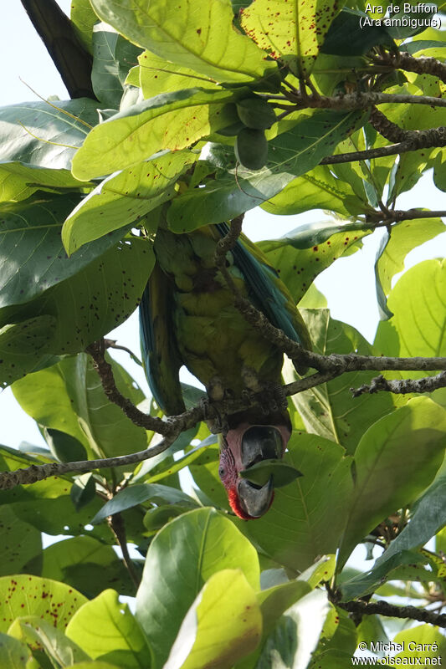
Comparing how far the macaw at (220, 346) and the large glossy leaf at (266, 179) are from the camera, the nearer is the large glossy leaf.
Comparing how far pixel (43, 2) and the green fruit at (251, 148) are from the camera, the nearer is the green fruit at (251, 148).
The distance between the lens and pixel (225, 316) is 6ft.
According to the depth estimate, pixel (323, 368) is 5ft from the camera.
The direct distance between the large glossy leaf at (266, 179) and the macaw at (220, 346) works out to 2ft.
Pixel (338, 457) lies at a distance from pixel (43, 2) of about 2ft.
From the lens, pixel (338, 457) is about 5ft away.
